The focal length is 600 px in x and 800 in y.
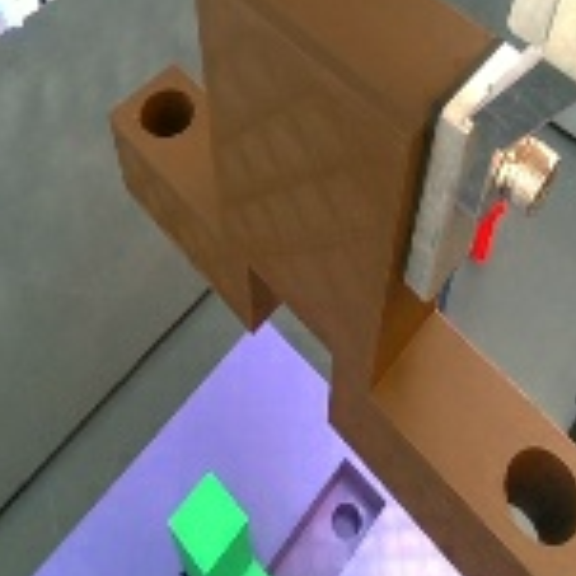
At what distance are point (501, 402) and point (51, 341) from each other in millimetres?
352

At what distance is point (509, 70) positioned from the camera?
0.10 meters

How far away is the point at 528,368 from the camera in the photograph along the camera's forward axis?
473 millimetres

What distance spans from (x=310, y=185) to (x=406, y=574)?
0.26 metres

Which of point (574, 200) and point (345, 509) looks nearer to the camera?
point (345, 509)

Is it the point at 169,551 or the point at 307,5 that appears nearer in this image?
the point at 307,5

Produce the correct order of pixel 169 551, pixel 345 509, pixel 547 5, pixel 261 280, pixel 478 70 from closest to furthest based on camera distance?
1. pixel 547 5
2. pixel 478 70
3. pixel 261 280
4. pixel 169 551
5. pixel 345 509

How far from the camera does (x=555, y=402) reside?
1.501 ft

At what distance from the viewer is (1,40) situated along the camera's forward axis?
1.359 ft

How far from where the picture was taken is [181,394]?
467 mm

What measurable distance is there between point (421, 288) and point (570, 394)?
37.8 cm

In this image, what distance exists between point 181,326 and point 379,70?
397mm

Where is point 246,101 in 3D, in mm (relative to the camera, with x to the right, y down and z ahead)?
(-10, -35, 148)

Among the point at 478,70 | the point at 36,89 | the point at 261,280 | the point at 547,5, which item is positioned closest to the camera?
the point at 547,5

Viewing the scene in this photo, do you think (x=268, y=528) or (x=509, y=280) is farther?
(x=509, y=280)

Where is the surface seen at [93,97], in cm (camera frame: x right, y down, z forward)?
(-14.7, -10.9, 45.0)

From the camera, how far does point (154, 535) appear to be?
0.36 metres

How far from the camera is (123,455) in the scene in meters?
0.44

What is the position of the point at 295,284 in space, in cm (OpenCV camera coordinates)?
(0.2, -0.1, 17.3)

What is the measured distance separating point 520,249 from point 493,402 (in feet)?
1.28

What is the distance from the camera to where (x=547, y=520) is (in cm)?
18.0

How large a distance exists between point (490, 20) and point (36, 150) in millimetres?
465

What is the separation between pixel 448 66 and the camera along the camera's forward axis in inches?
4.72
